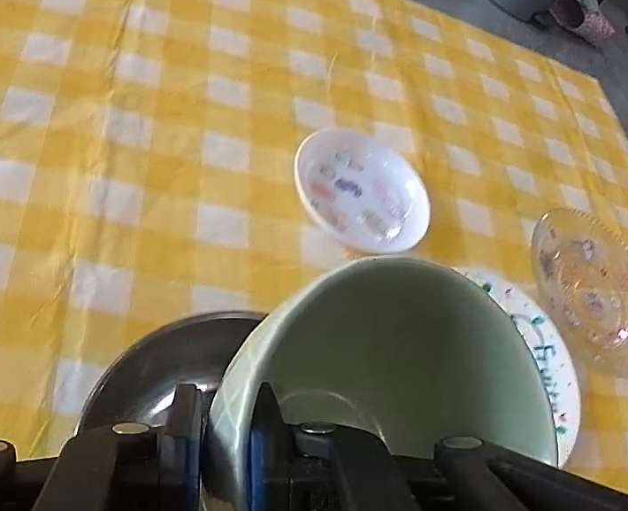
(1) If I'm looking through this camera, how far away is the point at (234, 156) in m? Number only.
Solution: 0.388
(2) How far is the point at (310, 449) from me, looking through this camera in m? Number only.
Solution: 0.107
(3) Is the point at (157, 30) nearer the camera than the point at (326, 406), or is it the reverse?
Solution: point at (326, 406)
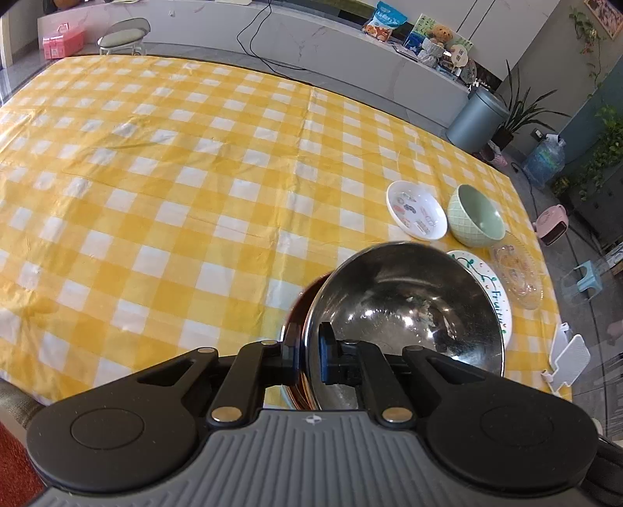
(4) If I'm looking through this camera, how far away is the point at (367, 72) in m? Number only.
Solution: 1.308
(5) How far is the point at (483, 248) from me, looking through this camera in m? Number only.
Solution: 0.369
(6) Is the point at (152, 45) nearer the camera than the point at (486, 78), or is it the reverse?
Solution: point at (152, 45)
